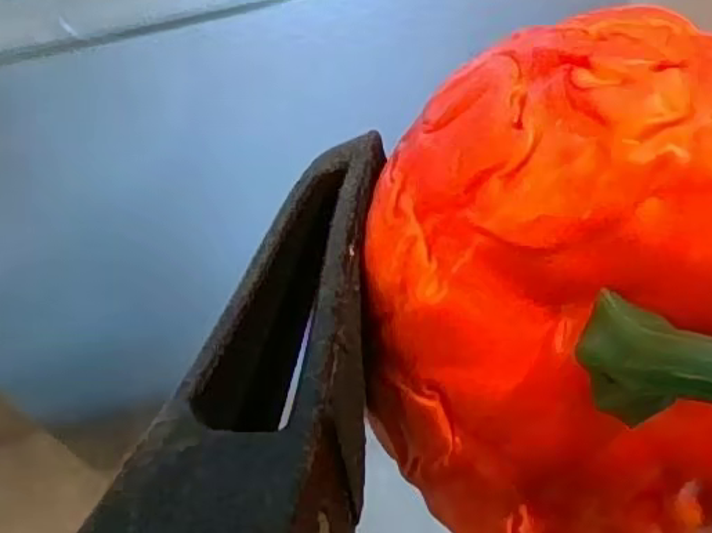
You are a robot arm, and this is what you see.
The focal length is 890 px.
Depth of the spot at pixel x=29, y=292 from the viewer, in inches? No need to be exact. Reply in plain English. The z-distance from the camera to the spot at pixel x=29, y=292 is 33in.
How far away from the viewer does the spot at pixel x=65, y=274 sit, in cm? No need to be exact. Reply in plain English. Along the camera's viewing axis, the spot at pixel x=65, y=274 is 83cm out.
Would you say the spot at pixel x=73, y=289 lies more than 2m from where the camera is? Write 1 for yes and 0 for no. 0
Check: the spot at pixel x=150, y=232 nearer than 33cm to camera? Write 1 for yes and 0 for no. 0
